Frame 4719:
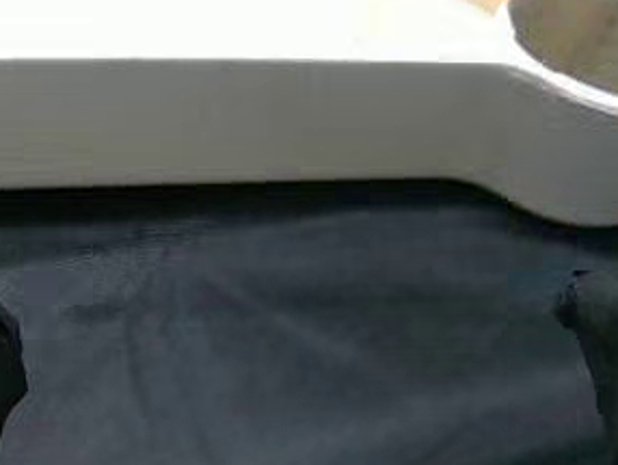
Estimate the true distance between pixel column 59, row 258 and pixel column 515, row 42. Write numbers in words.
one hundred eighteen millimetres

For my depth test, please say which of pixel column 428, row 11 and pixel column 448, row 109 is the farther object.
pixel column 428, row 11

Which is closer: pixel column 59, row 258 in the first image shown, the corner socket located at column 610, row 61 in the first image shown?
pixel column 59, row 258 in the first image shown

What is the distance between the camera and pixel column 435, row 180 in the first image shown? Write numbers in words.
two hundred twenty-six millimetres

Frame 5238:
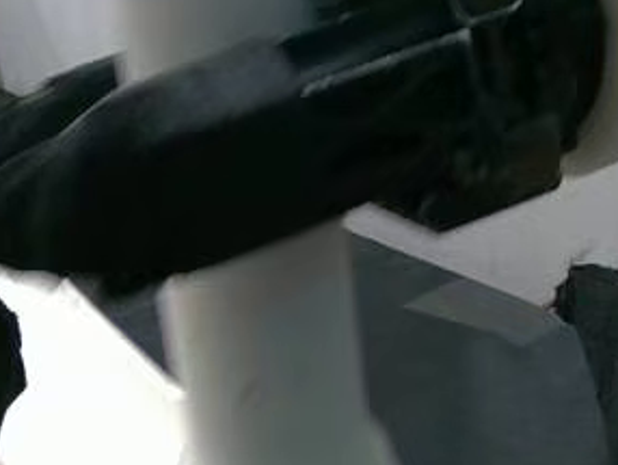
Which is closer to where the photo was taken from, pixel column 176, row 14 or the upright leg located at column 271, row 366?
pixel column 176, row 14

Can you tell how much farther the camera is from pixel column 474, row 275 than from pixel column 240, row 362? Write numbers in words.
two hundred fifty-four millimetres

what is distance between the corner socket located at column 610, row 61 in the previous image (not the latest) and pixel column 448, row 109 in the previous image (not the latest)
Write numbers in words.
fifty-two millimetres

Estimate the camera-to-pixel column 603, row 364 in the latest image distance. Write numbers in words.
ninety-five millimetres

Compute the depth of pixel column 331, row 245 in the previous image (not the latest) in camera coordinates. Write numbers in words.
two hundred two millimetres

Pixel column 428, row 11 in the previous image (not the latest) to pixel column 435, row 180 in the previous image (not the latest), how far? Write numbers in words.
forty-six millimetres

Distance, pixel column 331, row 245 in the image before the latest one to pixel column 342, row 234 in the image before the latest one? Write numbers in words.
five millimetres

